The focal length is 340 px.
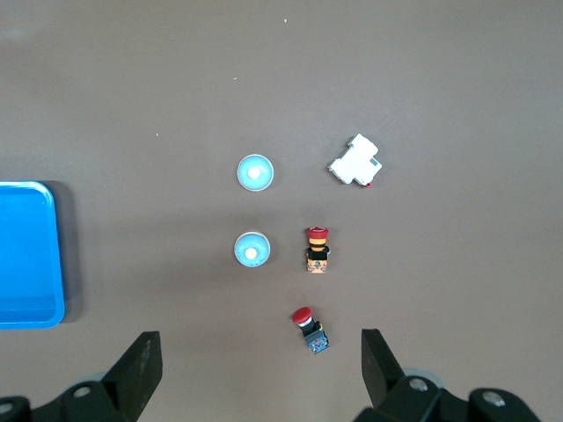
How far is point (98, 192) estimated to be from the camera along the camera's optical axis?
0.60 meters

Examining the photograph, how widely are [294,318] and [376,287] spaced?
0.16 m

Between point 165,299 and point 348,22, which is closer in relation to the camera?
point 348,22

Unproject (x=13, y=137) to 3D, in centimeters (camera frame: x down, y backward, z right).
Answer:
(-13.1, -59.1, -47.4)

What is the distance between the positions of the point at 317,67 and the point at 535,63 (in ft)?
1.22

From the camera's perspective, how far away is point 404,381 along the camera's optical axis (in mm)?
105

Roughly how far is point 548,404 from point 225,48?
2.936ft

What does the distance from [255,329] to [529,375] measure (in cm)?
53.2

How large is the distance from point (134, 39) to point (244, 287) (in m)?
0.47

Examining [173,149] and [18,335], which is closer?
[173,149]

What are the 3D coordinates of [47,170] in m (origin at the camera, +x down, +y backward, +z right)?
(-0.075, -0.599, -0.420)

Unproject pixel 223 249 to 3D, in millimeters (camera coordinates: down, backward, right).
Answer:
(67, -618, -108)

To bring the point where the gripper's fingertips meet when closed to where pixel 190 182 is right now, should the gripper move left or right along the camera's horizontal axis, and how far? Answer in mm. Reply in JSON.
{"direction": "left", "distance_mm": 154}

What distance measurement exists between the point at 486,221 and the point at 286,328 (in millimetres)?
414

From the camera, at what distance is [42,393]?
65.3 cm

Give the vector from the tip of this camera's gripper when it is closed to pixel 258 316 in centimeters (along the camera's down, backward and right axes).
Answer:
(13.3, -46.9, -3.6)

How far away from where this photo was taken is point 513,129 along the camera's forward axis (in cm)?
59.1

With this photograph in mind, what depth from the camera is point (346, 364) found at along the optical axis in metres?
0.65

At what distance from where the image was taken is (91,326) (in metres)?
0.64

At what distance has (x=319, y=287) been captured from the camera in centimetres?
62.6

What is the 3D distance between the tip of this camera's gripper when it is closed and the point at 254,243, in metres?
0.42

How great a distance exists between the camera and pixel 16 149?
0.59 m

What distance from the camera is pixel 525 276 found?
62.3cm

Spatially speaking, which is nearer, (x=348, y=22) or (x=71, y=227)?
(x=348, y=22)

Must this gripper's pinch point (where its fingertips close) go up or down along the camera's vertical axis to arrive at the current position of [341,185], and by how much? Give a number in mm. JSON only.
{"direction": "up", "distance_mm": 107}
